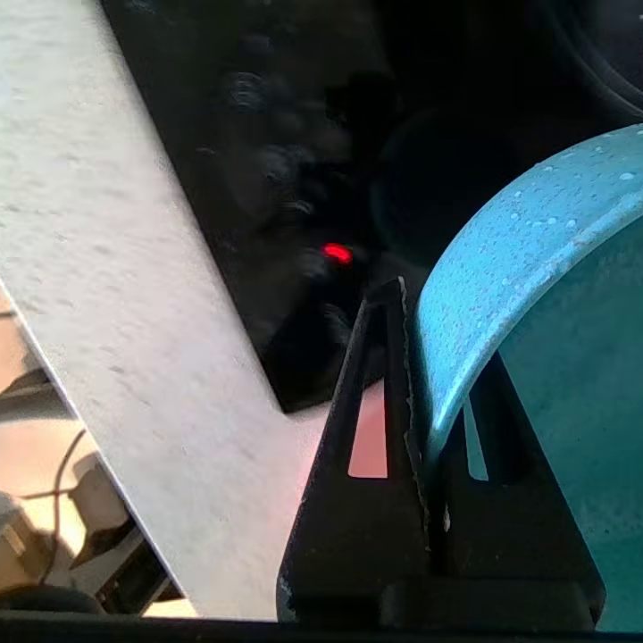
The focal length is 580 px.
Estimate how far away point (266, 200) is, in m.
0.273
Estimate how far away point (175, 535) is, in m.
0.336
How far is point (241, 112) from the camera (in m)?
0.260
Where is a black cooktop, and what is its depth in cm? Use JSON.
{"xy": [354, 114], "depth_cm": 25.9}
